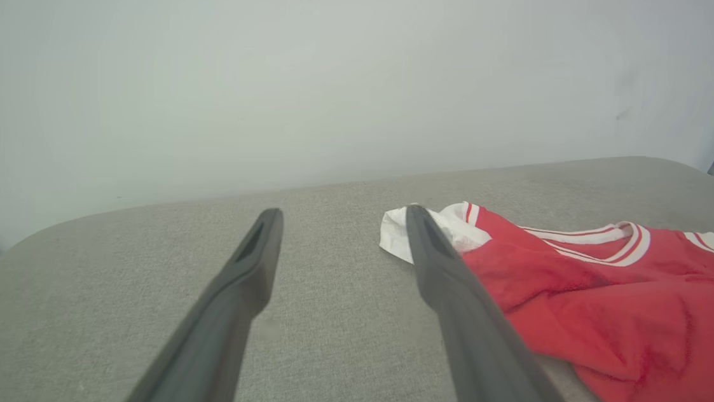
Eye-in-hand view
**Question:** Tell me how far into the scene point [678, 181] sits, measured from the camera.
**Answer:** 47.2 cm

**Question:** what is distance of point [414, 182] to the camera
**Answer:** 46.6 cm

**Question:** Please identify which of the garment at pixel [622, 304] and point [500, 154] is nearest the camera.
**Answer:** the garment at pixel [622, 304]

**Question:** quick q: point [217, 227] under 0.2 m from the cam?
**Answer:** no

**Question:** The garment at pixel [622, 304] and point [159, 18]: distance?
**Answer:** 63.5 cm

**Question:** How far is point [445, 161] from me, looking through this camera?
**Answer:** 68.8 cm

